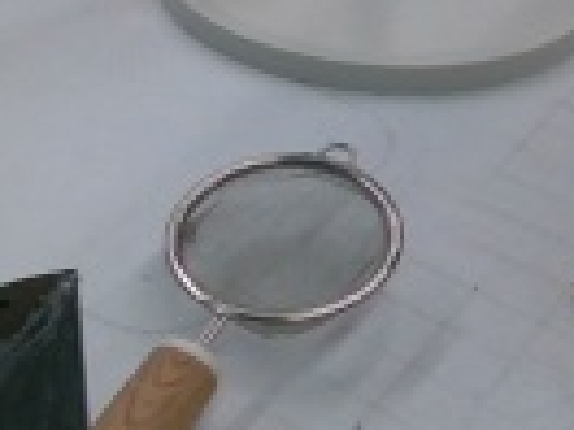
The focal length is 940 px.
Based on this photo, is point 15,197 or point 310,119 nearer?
point 15,197

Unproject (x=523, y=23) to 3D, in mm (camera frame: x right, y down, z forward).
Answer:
(100, -80, 404)

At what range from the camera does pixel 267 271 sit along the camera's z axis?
0.30 metres

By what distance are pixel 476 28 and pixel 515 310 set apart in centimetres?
15.5

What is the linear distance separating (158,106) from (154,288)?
101 mm

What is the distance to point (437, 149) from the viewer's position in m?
0.35

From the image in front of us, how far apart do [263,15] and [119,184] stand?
11.3 centimetres

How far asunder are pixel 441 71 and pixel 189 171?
11.1 cm

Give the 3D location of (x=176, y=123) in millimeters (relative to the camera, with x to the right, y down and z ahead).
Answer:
(-42, -34, 359)

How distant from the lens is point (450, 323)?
0.28m

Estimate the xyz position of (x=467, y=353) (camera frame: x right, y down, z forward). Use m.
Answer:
(0.053, 0.041, 0.273)

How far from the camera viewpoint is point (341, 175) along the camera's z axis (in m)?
0.30

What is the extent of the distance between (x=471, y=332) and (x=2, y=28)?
25.0cm

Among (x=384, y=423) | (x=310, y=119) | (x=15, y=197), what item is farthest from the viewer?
(x=310, y=119)

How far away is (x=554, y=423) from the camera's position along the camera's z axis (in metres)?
0.25

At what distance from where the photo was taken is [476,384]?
264mm

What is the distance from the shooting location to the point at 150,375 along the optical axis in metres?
0.23

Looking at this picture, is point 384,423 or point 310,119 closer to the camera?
point 384,423

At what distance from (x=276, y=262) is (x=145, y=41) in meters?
0.15

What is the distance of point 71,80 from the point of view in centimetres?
38.2

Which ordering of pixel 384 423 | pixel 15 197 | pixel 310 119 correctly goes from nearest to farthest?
pixel 384 423 → pixel 15 197 → pixel 310 119

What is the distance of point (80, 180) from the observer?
0.33 meters
